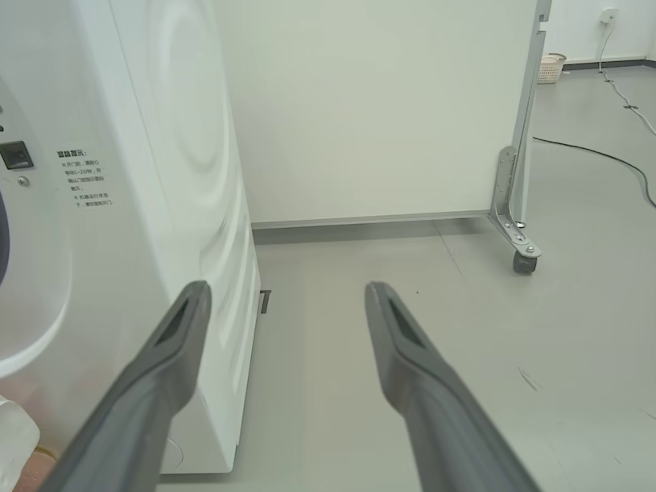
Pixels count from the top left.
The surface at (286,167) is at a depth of 93.1cm.
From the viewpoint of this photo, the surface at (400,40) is 83.5cm away.
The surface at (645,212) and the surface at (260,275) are 105.3cm apart.
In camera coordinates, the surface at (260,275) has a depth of 97.6cm.
